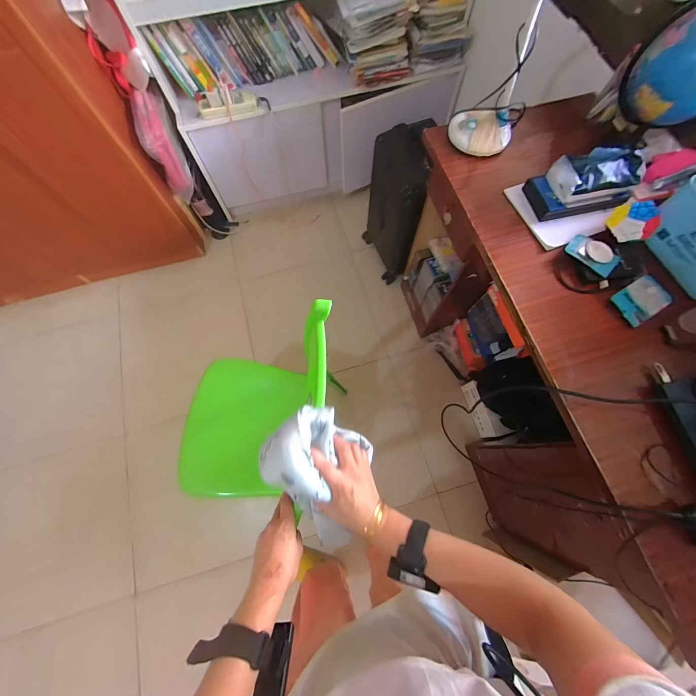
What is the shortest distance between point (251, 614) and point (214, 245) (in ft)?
5.494

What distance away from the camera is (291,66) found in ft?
4.027

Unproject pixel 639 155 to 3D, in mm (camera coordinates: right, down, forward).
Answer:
(574, -379, 587)

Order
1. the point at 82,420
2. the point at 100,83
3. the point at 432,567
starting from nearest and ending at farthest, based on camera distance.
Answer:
the point at 432,567
the point at 100,83
the point at 82,420

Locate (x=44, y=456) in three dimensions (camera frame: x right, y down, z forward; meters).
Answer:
(-1.279, 0.457, 1.258)

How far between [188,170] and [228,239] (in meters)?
0.373

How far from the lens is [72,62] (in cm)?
87.5

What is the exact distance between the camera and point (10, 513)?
3.849 ft

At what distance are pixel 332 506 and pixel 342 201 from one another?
1608 millimetres

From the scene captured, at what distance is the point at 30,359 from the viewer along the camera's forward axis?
4.708 feet

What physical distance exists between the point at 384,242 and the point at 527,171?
0.718m

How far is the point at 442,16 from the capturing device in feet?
3.733

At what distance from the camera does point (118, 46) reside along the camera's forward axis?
1074mm

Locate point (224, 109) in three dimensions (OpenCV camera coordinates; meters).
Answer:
(-0.484, -0.938, 1.174)

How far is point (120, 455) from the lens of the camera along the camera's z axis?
4.181 ft

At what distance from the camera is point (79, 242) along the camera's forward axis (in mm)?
1408

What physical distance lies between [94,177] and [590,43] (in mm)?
1642

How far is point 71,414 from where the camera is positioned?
133.4 cm

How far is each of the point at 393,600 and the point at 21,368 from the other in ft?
6.286

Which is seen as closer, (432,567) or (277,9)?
(432,567)

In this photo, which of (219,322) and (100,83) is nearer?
(100,83)

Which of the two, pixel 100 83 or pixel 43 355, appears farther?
pixel 43 355

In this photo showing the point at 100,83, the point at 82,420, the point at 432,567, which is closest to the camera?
the point at 432,567
